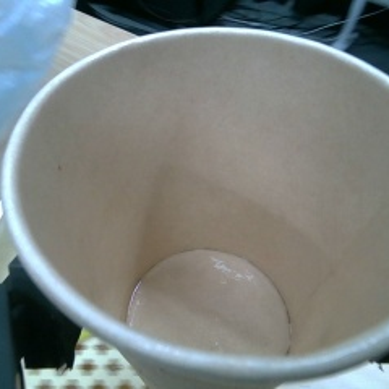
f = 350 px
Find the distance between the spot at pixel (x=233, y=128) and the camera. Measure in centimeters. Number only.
11.3
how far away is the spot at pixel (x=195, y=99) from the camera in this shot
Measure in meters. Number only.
0.103
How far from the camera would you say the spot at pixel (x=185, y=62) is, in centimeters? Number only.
9.4
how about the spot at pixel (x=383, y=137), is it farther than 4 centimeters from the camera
yes
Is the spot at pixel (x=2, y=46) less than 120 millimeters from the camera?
no
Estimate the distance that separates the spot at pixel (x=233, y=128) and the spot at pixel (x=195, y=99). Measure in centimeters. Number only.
1.7
